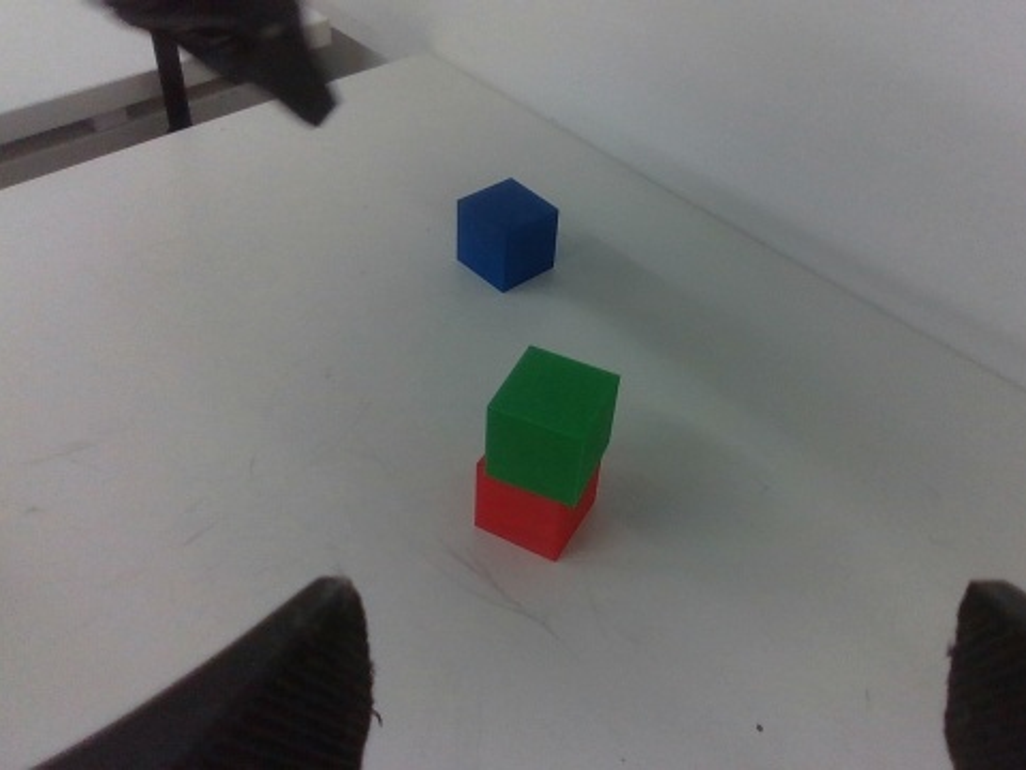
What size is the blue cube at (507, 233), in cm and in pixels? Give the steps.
True size ≈ 7.8 cm
Opposite edges: (507, 180), (507, 289)
Size in pixels = 289 − 180 = 109 px
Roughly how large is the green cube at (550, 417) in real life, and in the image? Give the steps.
True size ≈ 6.8 cm
Opposite edges: (525, 488), (570, 361)
Size in pixels = √((570 − 525)² + (488 − 361)²) = 135 px
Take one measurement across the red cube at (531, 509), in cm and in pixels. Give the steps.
True size ≈ 5.8 cm
Opposite edges: (476, 505), (585, 514)
Size in pixels = √((585 − 476)² + (514 − 505)²) = 109 px
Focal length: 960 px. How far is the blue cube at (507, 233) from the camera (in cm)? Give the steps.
Distance from the camera = focal length × true size / size in pixels = 960 × 7.8 / 109 = 68.7 cm
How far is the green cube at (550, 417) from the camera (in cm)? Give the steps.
Distance from the camera = focal length × true size / size in pixels = 960 × 6.8 / 135 = 48.4 cm
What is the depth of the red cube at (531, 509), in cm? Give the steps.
Distance from the camera = focal length × true size / size in pixels = 960 × 5.8 / 109 = 51.1 cm
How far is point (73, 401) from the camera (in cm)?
55.9
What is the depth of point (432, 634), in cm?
47.8
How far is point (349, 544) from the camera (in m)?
0.510
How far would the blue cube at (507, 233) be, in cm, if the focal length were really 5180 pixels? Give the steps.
Distance from the camera = focal length × true size / size in pixels = 5180 × 7.8 / 109 = 370.7 cm
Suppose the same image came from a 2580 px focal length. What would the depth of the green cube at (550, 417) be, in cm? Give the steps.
Distance from the camera = focal length × true size / size in pixels = 2580 × 6.8 / 135 = 130.0 cm
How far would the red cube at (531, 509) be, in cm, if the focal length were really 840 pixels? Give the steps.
Distance from the camera = focal length × true size / size in pixels = 840 × 5.8 / 109 = 44.7 cm
